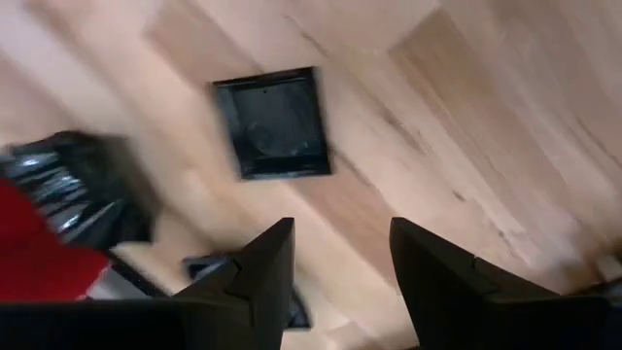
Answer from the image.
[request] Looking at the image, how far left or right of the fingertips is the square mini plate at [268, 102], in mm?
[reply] left 39
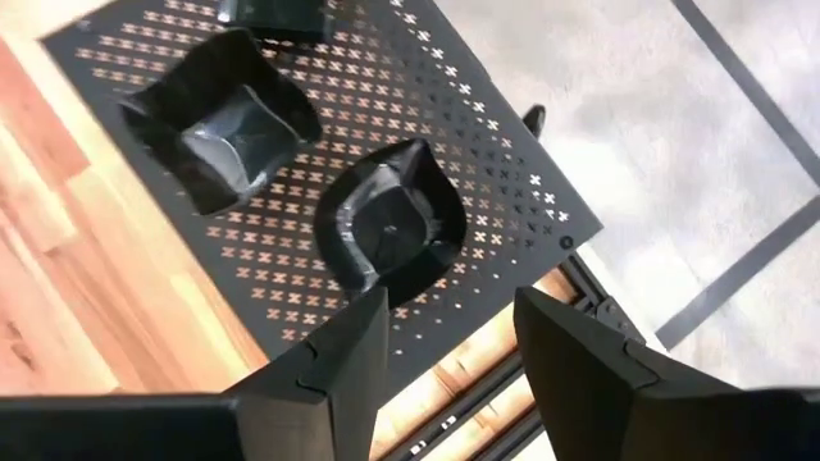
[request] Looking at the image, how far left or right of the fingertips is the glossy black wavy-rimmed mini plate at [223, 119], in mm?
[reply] left 135
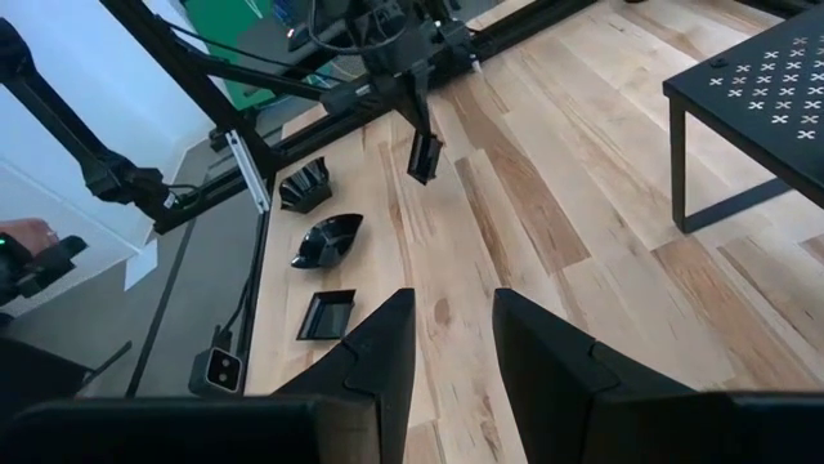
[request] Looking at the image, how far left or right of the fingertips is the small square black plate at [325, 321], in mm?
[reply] left 120
